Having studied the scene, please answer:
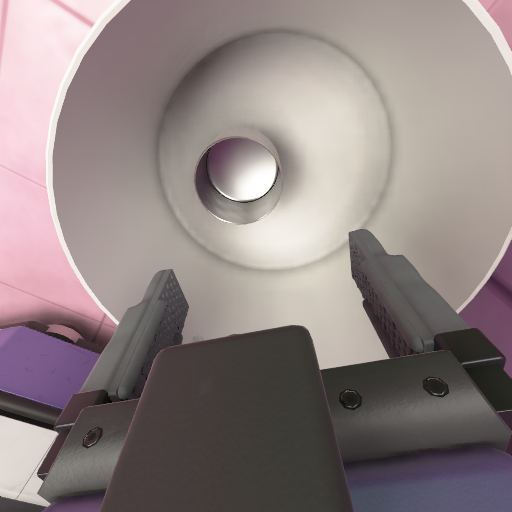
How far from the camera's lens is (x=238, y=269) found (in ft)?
1.457

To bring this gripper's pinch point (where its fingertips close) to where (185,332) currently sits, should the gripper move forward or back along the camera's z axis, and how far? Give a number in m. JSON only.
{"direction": "forward", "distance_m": 0.152}

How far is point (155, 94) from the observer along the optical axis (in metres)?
0.285

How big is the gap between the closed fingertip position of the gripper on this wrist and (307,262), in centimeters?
30.3

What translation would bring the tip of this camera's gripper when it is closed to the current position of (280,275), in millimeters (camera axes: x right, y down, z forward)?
(34, 22, 286)

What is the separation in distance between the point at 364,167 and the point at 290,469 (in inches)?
15.78

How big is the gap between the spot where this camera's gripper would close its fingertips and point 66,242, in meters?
0.158

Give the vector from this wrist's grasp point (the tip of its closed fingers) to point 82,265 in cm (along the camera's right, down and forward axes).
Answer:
(-14.4, -0.1, 7.4)

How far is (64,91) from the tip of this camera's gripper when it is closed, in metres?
0.152

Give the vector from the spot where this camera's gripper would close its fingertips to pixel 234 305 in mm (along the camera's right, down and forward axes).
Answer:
(-32, 57, 221)

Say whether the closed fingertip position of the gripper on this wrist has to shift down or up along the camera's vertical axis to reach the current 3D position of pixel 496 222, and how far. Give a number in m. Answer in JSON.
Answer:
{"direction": "up", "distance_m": 0.033}

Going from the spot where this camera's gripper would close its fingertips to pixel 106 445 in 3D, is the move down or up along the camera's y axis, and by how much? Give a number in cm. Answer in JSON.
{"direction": "down", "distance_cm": 3.5}

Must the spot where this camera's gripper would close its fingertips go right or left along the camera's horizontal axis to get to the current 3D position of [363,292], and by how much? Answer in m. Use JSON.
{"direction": "right", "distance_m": 0.049}

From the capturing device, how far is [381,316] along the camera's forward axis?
0.385ft

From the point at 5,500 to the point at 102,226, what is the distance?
1.320 ft

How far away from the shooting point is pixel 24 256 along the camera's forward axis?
47.2 centimetres

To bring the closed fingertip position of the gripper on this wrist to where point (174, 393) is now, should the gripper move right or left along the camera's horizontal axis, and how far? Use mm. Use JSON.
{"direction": "left", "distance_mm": 17}

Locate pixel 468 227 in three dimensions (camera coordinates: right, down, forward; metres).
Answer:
(0.178, -0.024, 0.240)

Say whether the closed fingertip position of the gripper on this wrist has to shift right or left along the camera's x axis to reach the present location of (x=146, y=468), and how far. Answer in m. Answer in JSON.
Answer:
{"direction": "left", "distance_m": 0.018}
